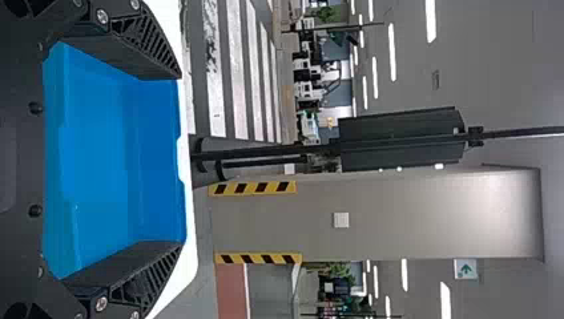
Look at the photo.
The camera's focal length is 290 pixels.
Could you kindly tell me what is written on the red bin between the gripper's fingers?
The bin between the gripper's fingers is actually blue, and no writing is visible on it.
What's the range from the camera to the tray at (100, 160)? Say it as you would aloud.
forty-four centimetres
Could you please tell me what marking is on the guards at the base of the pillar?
Diagonal warning stripes
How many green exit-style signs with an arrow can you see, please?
There is one green and white sign with an arrow.
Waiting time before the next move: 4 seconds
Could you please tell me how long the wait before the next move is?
The wait before the next move is 4 seconds.
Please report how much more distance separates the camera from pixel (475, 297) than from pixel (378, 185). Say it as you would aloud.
ninety-one centimetres
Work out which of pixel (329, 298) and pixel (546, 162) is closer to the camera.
pixel (546, 162)
